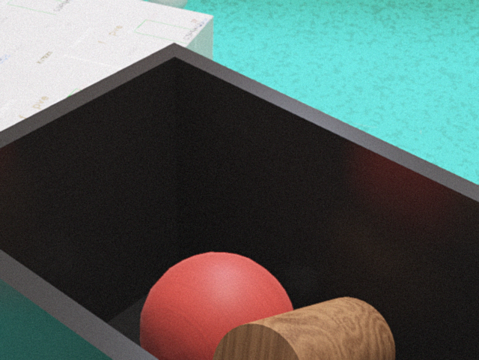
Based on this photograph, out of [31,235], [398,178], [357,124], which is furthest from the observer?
[357,124]

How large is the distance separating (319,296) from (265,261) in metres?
0.042

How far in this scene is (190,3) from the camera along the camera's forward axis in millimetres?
1019

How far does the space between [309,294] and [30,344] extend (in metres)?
0.209

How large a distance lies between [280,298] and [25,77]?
0.366 metres

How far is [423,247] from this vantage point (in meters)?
0.531

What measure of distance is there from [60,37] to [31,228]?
12.37 inches

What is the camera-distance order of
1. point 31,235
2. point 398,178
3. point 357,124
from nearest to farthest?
point 398,178 → point 31,235 → point 357,124

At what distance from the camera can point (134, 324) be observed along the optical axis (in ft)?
2.149

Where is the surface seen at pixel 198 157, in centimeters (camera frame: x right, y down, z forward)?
(-2.5, -1.4, 62.3)

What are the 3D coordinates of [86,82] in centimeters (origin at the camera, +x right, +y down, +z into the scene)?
(-11.7, -7.5, 78.4)

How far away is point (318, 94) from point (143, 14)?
0.541 feet

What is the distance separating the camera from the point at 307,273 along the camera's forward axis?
1.978ft

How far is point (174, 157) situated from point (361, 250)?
0.140 meters

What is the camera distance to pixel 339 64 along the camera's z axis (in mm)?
931

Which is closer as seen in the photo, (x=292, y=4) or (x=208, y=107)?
(x=208, y=107)

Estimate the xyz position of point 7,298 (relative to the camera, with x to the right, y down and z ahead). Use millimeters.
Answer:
(-100, 51, 444)

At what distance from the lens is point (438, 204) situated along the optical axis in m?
0.510

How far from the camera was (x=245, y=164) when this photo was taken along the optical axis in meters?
0.597

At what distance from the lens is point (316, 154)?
1.815ft

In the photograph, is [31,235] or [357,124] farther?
[357,124]

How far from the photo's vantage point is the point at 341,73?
91.8 centimetres

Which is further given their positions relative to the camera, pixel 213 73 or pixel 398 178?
pixel 213 73
